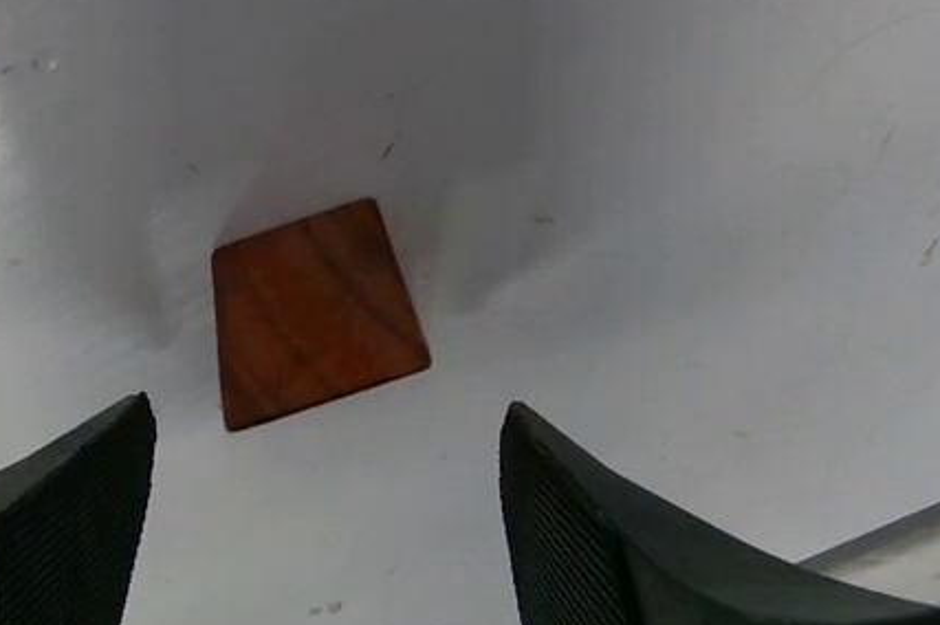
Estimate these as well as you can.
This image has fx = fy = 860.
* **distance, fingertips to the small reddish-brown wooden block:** 2 cm
